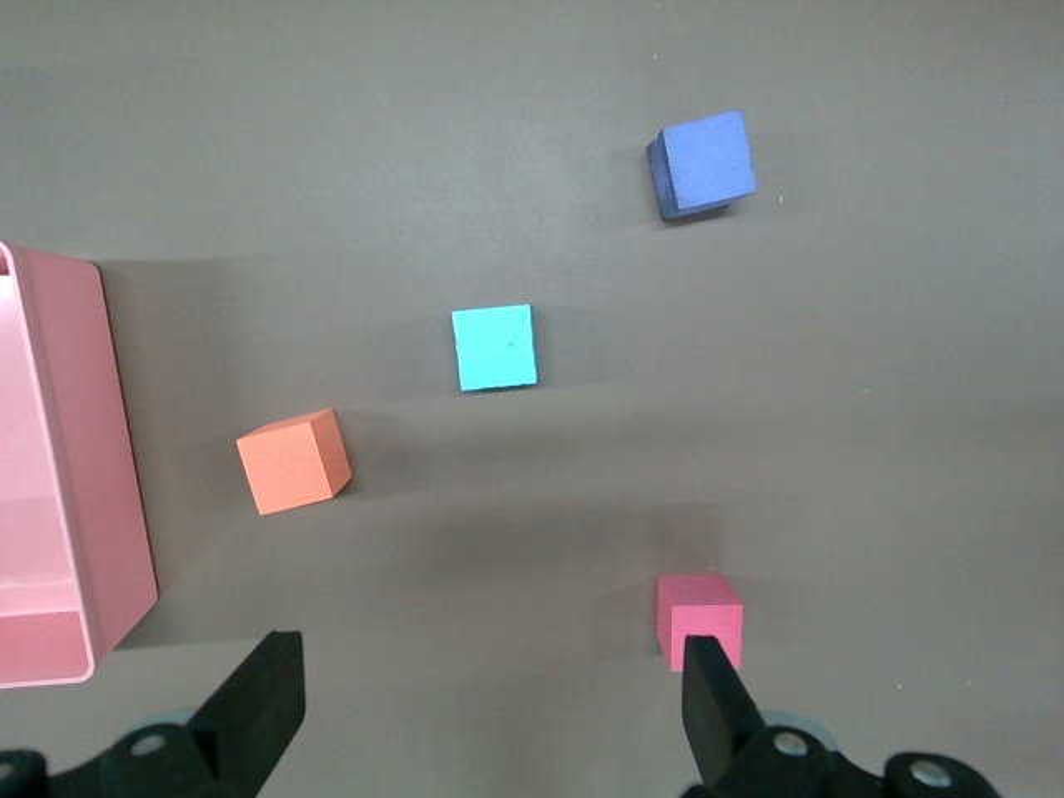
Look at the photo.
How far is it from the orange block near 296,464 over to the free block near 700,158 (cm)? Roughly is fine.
38cm
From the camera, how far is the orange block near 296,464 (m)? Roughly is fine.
0.49m
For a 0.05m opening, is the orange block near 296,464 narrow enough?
no
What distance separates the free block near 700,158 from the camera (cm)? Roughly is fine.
46cm
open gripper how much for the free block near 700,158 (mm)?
73mm
